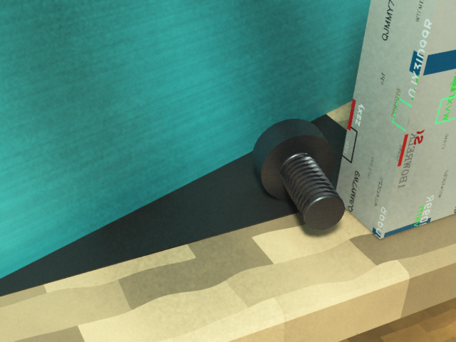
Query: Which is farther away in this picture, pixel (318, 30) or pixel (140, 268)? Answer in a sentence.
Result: Looking at pixel (318, 30) and pixel (140, 268), the one further back is pixel (318, 30).
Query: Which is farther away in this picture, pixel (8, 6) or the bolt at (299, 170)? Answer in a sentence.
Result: Looking at pixel (8, 6) and the bolt at (299, 170), the one further back is the bolt at (299, 170).
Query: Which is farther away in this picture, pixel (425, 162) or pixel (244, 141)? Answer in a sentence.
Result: Looking at pixel (425, 162) and pixel (244, 141), the one further back is pixel (244, 141).
